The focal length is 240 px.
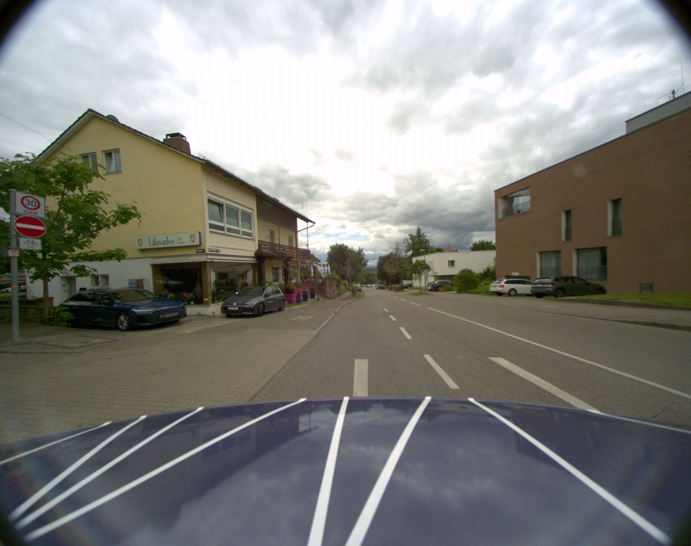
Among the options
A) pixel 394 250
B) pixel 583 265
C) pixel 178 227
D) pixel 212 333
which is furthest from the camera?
pixel 394 250

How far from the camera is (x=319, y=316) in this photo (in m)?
12.1

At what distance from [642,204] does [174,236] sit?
89.2 feet

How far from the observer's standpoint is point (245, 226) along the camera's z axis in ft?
47.9

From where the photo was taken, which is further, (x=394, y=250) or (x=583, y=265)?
(x=394, y=250)

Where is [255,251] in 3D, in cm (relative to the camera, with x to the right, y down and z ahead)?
(-576, -152, 1530)

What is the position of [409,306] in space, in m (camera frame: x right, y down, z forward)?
(4.06, 2.02, 15.84)

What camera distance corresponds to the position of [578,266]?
1956 centimetres

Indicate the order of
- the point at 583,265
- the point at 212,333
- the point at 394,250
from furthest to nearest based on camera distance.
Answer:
the point at 394,250, the point at 583,265, the point at 212,333

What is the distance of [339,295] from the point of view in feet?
113

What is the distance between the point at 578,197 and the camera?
18931 millimetres

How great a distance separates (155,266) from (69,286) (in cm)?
604

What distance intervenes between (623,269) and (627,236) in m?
2.16

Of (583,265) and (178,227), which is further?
(583,265)

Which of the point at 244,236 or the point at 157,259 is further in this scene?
the point at 244,236

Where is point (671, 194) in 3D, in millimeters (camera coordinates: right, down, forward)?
(18872, -4737, 14112)

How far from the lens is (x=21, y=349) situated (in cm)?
618

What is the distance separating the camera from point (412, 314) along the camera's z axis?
38.7ft

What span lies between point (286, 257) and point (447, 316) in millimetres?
11954

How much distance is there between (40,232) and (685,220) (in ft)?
93.5

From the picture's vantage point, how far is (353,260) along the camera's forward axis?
2977 cm

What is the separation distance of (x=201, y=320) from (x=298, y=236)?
16278 millimetres

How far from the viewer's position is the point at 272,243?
69.4 ft
